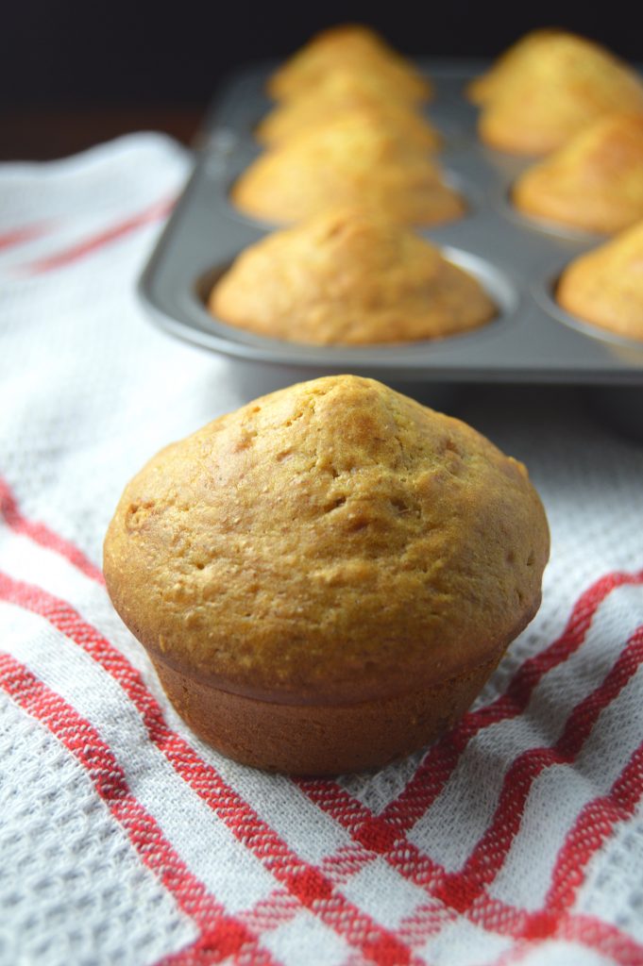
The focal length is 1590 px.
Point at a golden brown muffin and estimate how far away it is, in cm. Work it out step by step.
Position in the image: (325, 573)
Opposite edges: (120, 611), (546, 530)
Size in the image = √((546 - 120)² + (611 - 530)²) = 434 px
True size ≈ 7.9 cm
Depth = focal length · true size / size in the image = 1590 · 7.9 / 434 = 28.9 cm
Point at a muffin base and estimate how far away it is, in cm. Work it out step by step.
Position in the image: (321, 724)
Opposite edges: (191, 724), (464, 713)
Size in the image = √((464 - 191)² + (724 - 713)²) = 273 px
True size ≈ 5.1 cm
Depth = focal length · true size / size in the image = 1590 · 5.1 / 273 = 29.7 cm
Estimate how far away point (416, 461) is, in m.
0.298
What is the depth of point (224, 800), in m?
0.296
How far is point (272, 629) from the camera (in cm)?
28.0
